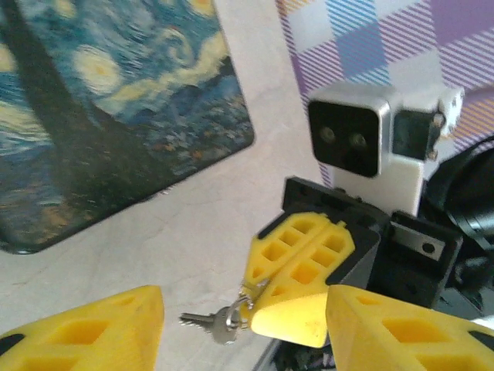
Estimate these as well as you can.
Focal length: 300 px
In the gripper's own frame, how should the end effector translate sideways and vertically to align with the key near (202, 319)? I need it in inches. left 0.8 in / down 1.8 in
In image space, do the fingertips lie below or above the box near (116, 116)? below
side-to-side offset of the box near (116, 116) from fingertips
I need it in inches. left 3.3 in
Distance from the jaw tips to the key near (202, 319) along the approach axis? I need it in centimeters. around 3.2 cm
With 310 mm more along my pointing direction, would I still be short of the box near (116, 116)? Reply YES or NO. NO
